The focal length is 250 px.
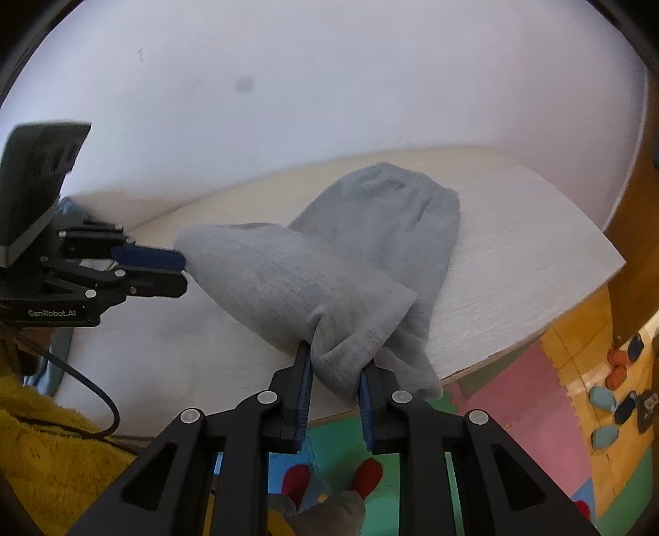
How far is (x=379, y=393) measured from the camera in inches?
3.02

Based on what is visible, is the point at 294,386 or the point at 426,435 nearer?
the point at 426,435

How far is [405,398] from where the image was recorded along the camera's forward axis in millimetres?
72

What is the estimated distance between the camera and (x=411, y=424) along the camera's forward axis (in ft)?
0.195

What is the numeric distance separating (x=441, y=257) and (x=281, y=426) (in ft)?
0.633

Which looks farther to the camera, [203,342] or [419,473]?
[203,342]

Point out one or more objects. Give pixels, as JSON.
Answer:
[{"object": "table", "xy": [514, 256]}, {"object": "garment", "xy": [382, 230]}]

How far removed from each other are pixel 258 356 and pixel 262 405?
114mm

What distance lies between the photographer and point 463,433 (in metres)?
0.056

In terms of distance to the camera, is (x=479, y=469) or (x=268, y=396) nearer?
(x=479, y=469)

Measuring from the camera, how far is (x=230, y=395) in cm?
15.8

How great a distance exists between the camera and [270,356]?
17.6 centimetres

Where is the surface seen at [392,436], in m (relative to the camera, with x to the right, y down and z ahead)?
(0.018, 0.043, 0.061)

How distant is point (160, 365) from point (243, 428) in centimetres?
17.8

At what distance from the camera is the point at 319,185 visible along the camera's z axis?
0.343 m

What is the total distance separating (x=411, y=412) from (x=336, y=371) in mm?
36

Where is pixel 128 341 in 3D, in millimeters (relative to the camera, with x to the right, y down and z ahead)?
(-209, 62, 199)

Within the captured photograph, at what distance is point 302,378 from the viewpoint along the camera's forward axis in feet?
0.279
